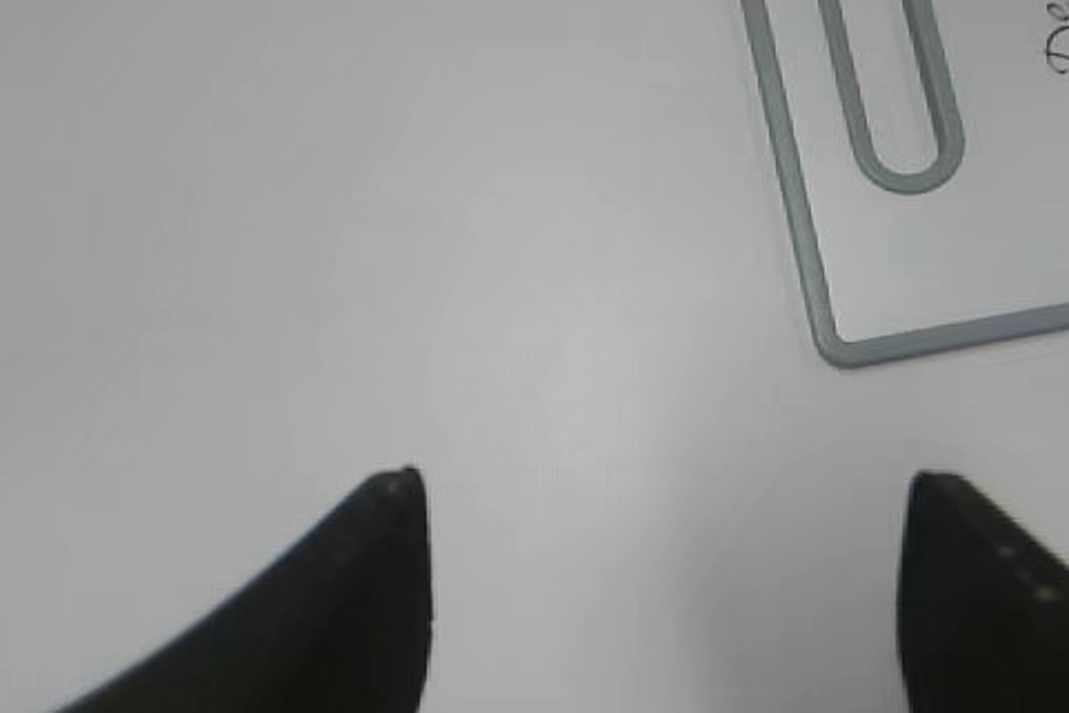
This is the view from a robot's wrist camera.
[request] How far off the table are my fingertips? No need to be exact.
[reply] 11 inches
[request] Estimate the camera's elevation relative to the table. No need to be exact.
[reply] 16 inches
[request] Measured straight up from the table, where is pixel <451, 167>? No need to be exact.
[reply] 0 inches
